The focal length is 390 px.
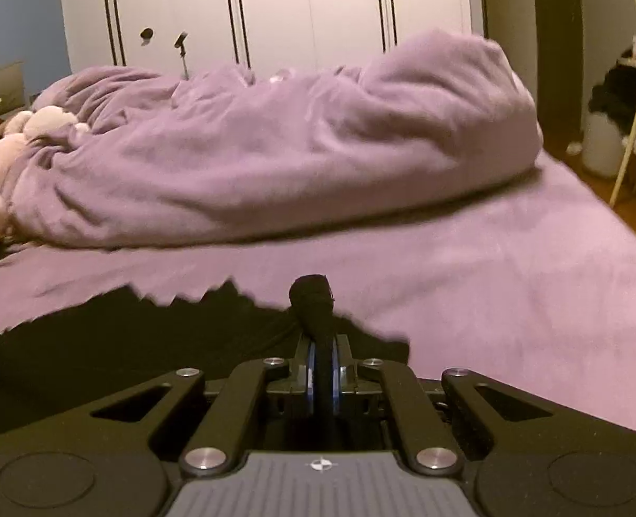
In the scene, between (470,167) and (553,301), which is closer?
(553,301)

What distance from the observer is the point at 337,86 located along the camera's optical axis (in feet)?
1.78

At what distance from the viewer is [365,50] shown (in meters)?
1.85

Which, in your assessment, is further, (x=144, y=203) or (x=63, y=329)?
(x=144, y=203)

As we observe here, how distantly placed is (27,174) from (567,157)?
270.9 cm

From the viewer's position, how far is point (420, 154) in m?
0.46

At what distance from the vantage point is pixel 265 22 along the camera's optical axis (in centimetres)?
181.8

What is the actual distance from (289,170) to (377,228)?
13.2 cm

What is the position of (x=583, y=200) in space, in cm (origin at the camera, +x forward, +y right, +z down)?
(49.1, 40.1, -8.6)

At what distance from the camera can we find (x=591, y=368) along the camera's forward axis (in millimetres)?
243

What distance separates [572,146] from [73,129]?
2.73 m

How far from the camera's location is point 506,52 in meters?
3.03

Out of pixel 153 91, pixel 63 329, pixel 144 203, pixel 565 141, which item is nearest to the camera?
pixel 63 329

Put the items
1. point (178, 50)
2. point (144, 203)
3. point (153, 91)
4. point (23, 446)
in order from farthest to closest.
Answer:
1. point (178, 50)
2. point (153, 91)
3. point (144, 203)
4. point (23, 446)

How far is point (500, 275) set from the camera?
1.177ft

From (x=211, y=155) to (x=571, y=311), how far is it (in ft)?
1.66

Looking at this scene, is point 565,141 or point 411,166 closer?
point 411,166

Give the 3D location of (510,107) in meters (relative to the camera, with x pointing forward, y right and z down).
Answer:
(0.455, 0.259, -0.203)

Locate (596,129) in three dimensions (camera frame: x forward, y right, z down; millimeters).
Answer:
(1643, 1507, -691)

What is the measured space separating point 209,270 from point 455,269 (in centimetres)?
28.0

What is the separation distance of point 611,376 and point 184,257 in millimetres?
489

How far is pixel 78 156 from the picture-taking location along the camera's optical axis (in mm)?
619

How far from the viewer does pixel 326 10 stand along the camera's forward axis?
1.75 m
